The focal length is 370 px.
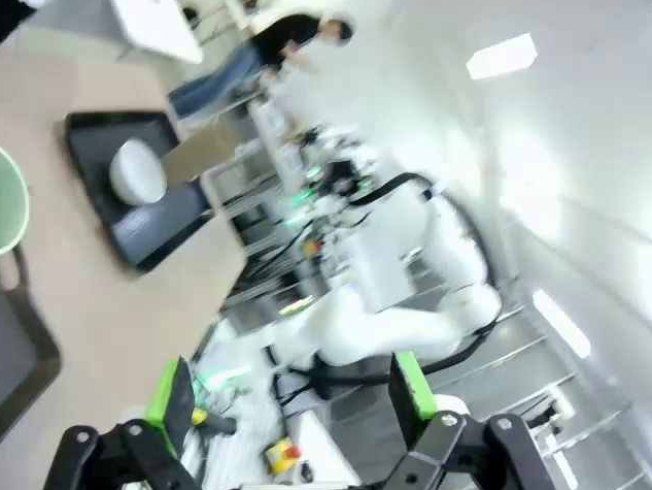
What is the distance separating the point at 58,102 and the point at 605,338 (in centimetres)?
333.9

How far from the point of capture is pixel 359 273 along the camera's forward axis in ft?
8.614

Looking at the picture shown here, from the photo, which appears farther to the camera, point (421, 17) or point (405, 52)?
point (405, 52)

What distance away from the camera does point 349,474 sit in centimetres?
125.3

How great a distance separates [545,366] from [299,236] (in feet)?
8.692

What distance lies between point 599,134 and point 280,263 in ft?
7.399

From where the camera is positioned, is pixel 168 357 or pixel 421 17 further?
pixel 421 17

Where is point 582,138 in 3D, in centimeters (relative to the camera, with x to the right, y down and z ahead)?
(164.1, -68.5, 193.9)

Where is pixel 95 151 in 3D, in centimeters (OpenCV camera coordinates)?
(-38.1, -15.7, 52.7)

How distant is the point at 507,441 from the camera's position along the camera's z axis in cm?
8.2

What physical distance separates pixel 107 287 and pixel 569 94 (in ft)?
8.316

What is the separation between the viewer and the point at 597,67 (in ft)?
4.863

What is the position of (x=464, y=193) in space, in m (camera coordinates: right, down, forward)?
(1.900, -0.713, 4.901)

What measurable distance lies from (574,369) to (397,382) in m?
3.677

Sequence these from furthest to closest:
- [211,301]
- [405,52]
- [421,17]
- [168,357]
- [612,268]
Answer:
[405,52] → [421,17] → [612,268] → [211,301] → [168,357]

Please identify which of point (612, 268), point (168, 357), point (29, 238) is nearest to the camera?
point (29, 238)

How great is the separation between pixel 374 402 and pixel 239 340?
3174 mm

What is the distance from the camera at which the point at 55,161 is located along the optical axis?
430mm

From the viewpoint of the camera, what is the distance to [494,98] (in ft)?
9.607

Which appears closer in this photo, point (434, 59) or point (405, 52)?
point (434, 59)

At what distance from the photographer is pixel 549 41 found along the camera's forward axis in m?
1.809

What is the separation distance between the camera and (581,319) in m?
2.642

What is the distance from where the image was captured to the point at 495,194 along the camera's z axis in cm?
381.9
